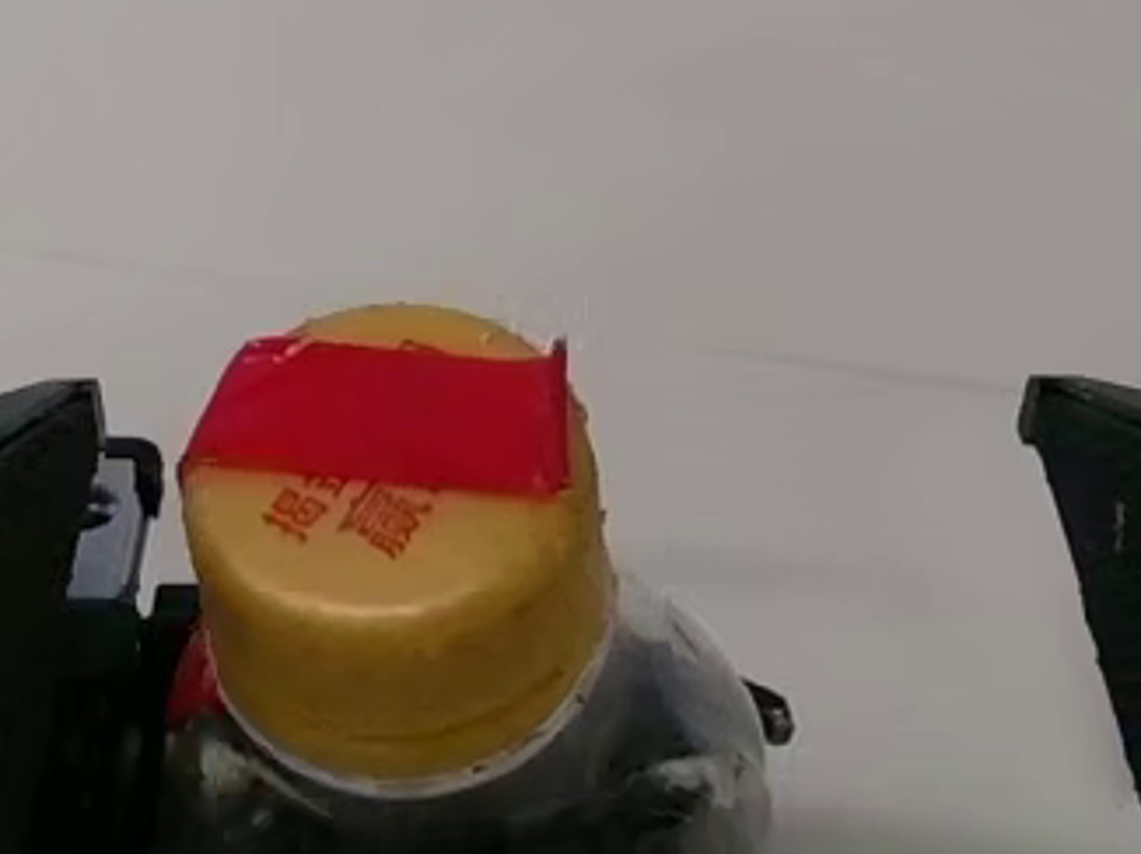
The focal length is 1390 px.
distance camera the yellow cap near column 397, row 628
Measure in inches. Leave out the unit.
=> 3.6
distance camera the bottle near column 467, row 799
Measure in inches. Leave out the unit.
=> 4.2
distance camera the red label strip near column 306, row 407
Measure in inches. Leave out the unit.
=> 4.1
